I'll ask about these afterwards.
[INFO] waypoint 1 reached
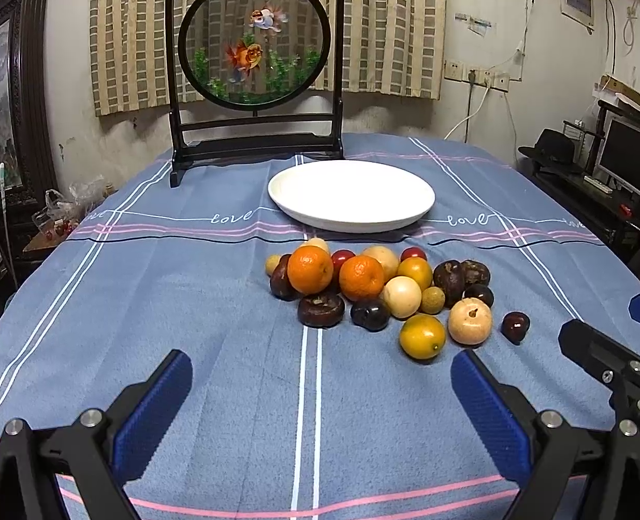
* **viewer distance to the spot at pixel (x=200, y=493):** 0.15 metres
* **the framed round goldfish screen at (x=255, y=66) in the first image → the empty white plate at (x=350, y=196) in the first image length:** 0.33 metres
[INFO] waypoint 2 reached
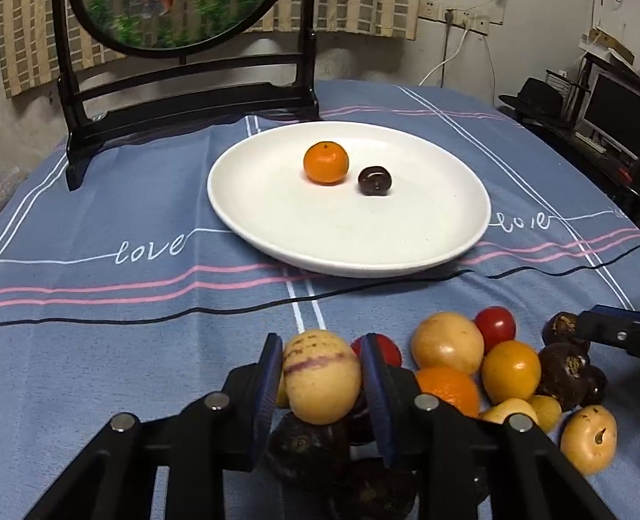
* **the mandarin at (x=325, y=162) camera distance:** 0.29 metres
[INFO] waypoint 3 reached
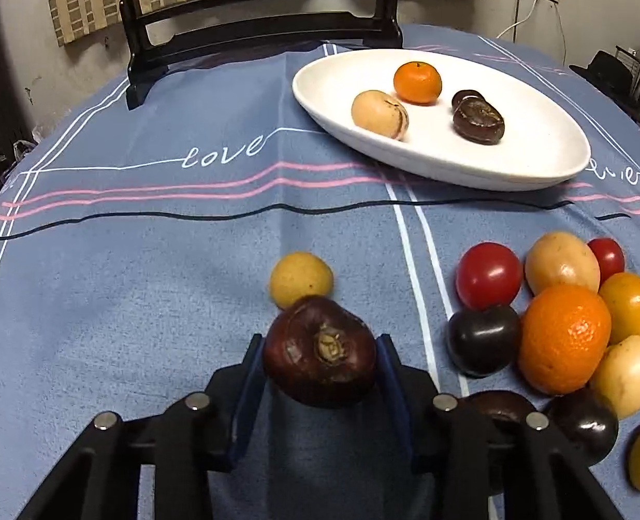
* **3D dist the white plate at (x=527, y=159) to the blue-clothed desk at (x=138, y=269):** 0.27 metres
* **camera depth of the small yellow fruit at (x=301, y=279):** 0.12 metres
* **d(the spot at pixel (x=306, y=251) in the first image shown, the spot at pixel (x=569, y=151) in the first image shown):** 1.39 metres
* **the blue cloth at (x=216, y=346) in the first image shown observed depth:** 0.26 metres
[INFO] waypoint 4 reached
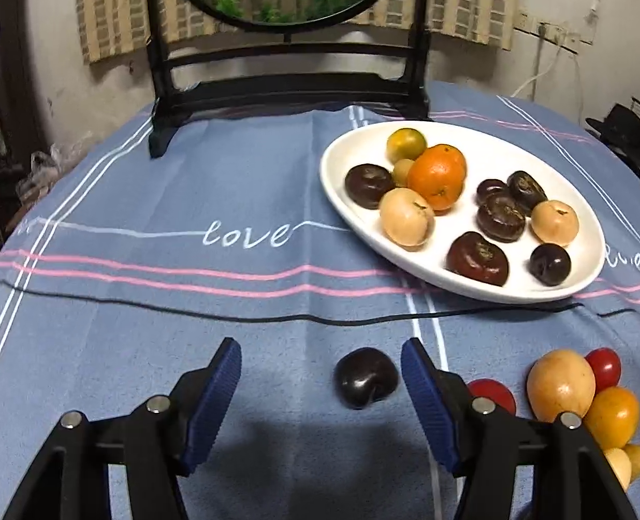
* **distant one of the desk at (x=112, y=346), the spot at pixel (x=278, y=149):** The spot at pixel (x=278, y=149)
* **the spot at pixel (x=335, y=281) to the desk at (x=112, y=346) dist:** 0.14 metres
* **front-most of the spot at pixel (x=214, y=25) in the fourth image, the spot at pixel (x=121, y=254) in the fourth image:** The spot at pixel (x=121, y=254) in the fourth image
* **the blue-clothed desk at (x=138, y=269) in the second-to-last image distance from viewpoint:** 0.14 metres
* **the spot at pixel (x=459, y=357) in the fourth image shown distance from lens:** 0.16 metres
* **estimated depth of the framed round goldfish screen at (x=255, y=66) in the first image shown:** 0.54 metres
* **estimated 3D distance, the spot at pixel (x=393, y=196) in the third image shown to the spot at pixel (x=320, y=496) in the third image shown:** 0.15 metres
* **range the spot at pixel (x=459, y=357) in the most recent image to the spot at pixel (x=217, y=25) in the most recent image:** 0.99 metres
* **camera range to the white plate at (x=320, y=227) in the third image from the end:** 0.26 metres
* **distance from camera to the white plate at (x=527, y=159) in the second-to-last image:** 0.20 metres
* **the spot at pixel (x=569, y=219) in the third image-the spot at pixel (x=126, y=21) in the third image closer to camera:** The spot at pixel (x=569, y=219) in the third image
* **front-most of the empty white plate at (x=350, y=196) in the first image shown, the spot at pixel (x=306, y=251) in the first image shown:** The spot at pixel (x=306, y=251) in the first image shown
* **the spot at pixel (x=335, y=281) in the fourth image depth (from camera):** 0.19 metres
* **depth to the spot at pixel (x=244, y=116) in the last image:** 0.40 metres
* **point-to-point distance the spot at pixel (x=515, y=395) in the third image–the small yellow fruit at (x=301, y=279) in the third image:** 0.09 metres
